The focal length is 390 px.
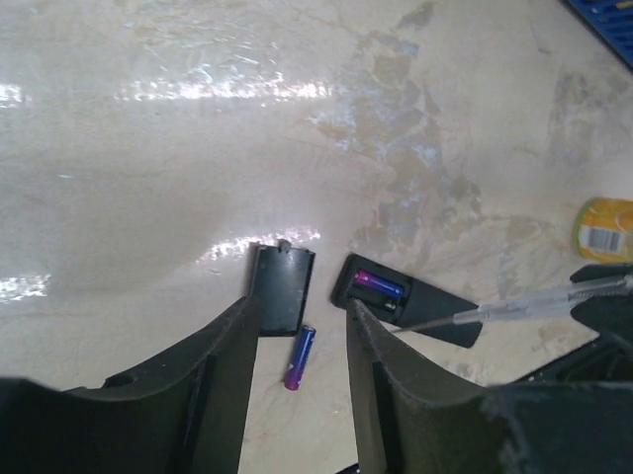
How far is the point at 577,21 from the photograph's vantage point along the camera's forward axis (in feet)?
1.045

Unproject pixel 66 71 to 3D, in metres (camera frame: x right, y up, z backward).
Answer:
(-0.114, 0.075, -0.170)

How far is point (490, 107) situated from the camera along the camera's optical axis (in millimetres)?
294

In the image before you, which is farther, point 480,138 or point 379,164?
point 480,138

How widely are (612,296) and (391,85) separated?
0.562 feet

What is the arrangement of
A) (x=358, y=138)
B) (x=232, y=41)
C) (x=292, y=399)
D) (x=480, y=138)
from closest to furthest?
(x=232, y=41), (x=358, y=138), (x=292, y=399), (x=480, y=138)

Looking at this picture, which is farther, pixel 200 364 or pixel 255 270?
pixel 255 270

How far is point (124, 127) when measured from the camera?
0.185 m

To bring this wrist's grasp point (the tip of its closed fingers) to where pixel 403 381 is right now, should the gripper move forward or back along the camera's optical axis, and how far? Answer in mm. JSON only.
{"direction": "back", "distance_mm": 77}

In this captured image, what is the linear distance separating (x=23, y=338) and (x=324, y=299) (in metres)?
0.165

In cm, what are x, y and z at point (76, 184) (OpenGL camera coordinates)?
(-11.7, 2.7, -18.1)

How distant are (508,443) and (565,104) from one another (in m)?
0.389

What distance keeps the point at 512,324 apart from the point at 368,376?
0.345 meters

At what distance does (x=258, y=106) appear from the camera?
0.212 m

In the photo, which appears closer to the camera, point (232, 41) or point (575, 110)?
point (232, 41)

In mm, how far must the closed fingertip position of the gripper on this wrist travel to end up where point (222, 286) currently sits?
93

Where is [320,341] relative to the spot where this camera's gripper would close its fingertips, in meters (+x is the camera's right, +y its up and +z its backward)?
(0.007, -0.046, -0.120)

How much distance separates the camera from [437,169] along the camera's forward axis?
0.283m

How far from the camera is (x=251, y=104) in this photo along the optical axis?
21.0 cm

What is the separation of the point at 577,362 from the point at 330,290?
0.353 metres

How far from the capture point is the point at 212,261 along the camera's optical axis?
21.9 centimetres

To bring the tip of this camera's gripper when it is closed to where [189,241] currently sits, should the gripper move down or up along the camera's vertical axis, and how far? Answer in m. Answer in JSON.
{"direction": "up", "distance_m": 0.024}

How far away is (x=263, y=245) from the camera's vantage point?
23.0 centimetres

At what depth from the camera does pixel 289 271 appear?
23.8 centimetres

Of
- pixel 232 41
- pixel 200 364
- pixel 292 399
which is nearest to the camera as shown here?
pixel 200 364

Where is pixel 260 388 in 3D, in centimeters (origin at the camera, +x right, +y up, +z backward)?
(-4.1, -9.8, -25.3)

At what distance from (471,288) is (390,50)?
203mm
